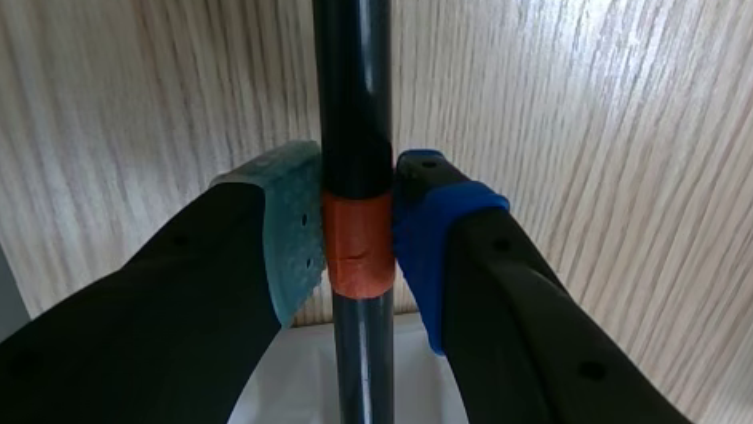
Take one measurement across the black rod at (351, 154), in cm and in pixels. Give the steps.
Actual span ≈ 1.1 cm
Edges: (322, 155), (392, 154)
Span in pixels = √((392 − 322)² + (155 − 154)²) = 70 px
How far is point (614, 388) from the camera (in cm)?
6.2
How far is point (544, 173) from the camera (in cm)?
14.6
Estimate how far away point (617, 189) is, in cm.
15.4
